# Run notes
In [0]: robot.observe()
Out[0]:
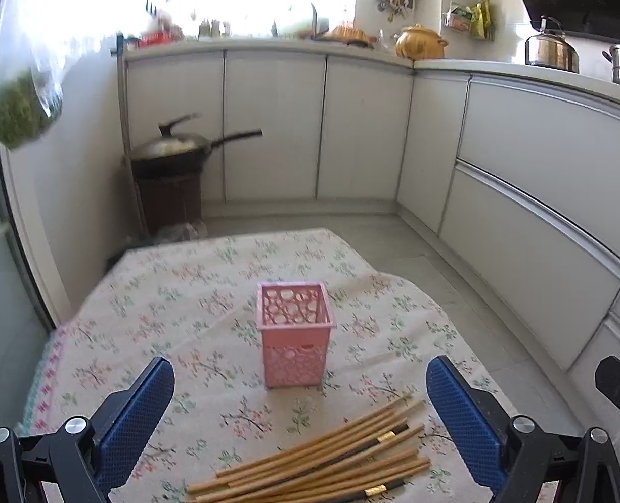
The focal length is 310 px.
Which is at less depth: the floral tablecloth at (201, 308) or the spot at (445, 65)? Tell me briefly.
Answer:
Going with the floral tablecloth at (201, 308).
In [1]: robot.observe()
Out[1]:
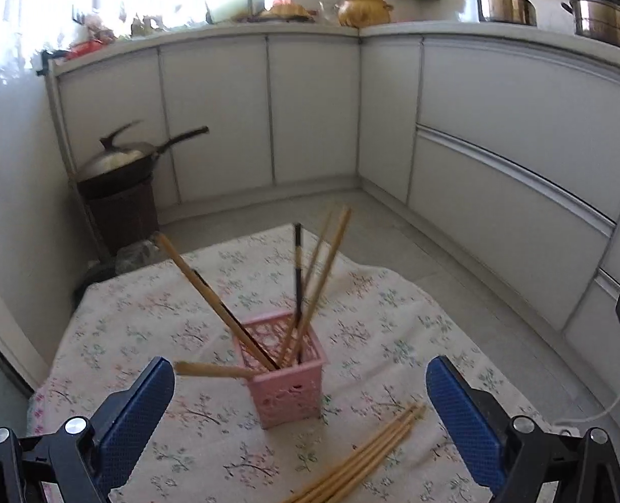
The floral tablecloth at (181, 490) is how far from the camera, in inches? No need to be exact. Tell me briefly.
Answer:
Maybe 9in.
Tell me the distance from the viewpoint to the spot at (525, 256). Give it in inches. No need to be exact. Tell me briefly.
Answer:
Depth: 27in.
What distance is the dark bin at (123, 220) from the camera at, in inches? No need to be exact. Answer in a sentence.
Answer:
It's about 34in away.
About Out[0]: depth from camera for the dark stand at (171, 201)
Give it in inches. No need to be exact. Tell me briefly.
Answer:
About 39in from the camera.
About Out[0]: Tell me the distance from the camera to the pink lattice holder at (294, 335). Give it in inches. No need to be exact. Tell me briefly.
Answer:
Close to 12in.
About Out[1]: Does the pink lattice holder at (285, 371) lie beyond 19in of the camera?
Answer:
no
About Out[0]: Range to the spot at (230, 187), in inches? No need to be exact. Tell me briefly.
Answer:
Roughly 51in from the viewpoint.
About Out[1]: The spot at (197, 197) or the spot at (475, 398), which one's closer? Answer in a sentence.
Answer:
The spot at (475, 398) is nearer the lens.
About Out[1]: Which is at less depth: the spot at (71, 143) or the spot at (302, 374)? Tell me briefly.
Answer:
the spot at (302, 374)
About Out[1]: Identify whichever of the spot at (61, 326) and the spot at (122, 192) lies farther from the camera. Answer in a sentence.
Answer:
The spot at (122, 192) sits farther back.
